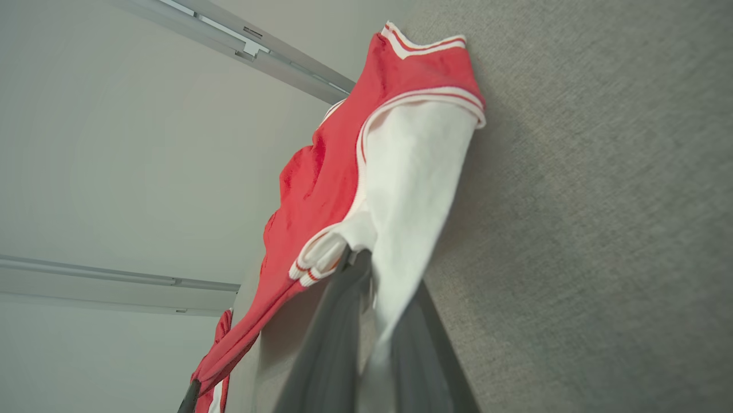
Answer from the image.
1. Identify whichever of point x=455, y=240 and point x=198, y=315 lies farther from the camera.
point x=198, y=315
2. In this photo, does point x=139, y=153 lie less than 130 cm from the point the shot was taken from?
yep
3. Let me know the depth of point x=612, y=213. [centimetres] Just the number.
10.8
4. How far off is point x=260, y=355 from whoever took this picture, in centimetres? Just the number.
39.0
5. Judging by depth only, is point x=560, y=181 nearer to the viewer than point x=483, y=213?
yep
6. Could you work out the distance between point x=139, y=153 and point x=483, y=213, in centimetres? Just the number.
82.3
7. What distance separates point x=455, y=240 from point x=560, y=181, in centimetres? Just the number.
6.1
